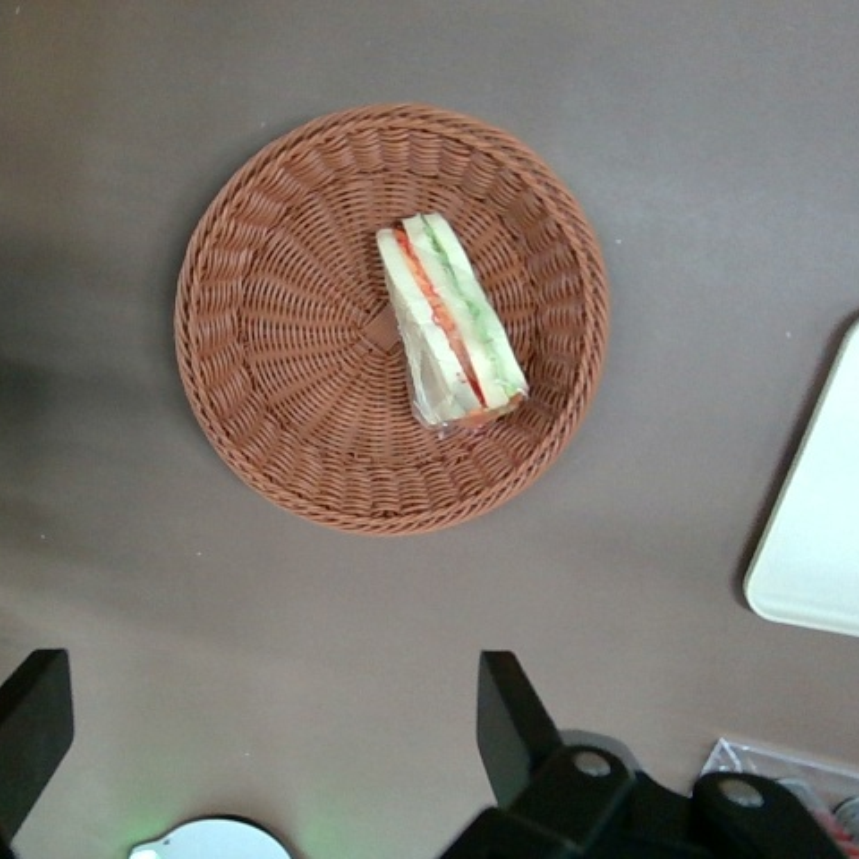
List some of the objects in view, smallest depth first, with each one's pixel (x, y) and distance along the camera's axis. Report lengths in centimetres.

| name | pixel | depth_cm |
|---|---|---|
| wrapped sandwich | [464, 369] | 41.6 |
| round brown wicker basket | [290, 357] | 52.1 |

